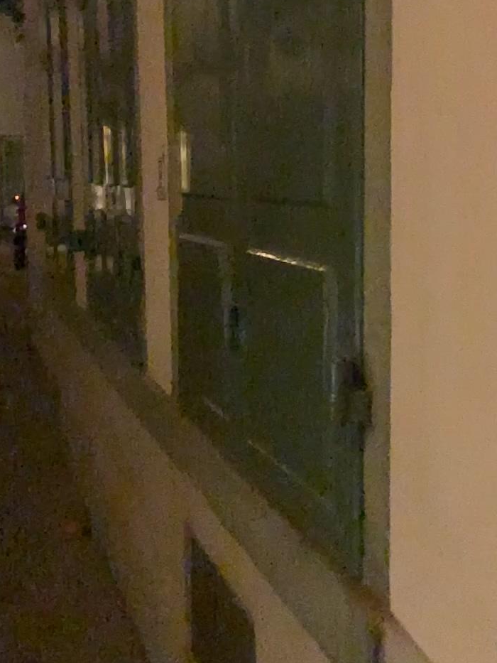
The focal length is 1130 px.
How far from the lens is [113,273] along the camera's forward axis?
14.9 ft

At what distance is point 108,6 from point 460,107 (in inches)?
132

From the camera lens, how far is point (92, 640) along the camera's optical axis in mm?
3665

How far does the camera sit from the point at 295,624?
2036 millimetres

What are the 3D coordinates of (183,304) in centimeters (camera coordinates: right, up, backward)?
(-17, 7, -293)

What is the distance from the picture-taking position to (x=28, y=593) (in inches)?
161

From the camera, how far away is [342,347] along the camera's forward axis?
1745mm

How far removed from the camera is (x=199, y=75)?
8.77 ft

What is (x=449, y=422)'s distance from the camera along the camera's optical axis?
138cm

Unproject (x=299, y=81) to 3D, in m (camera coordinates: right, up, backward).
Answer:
(0.09, 0.43, -1.92)

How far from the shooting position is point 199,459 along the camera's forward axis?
2780 millimetres

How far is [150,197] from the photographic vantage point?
9.65 feet

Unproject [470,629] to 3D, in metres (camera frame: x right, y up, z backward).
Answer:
(0.26, -0.35, -1.34)
